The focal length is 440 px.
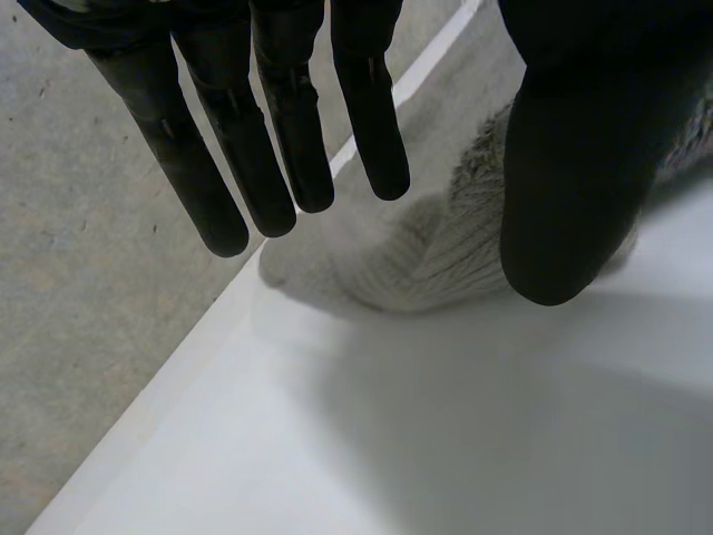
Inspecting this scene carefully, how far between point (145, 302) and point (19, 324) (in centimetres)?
11.2

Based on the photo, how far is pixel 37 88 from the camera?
0.423 meters

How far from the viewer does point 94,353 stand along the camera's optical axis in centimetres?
44.9

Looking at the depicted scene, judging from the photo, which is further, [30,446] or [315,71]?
[315,71]

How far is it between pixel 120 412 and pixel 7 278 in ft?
0.568

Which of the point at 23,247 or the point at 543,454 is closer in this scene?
the point at 543,454

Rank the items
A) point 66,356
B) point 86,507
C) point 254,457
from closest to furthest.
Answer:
point 254,457, point 86,507, point 66,356

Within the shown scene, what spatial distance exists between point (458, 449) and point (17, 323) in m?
0.431

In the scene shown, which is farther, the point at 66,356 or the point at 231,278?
the point at 231,278

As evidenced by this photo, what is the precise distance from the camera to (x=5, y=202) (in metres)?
0.413

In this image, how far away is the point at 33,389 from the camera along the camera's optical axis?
16.75 inches

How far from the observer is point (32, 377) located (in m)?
0.425

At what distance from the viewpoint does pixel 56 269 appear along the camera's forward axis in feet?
1.419

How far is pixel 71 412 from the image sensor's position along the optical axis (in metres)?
0.440

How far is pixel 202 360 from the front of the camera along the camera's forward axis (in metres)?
0.424

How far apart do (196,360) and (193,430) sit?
9.6cm

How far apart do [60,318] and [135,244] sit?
0.101m

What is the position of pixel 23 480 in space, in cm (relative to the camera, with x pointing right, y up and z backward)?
(-32.5, -20.4, -42.2)

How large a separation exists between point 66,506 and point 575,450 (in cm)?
44.2

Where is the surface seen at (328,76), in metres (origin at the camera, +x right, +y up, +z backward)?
(-0.039, 0.254, -0.568)

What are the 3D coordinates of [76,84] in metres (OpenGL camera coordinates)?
(-0.285, 0.189, -0.438)

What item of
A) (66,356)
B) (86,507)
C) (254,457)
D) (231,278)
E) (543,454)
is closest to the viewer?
(543,454)

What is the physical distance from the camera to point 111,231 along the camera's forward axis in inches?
17.91
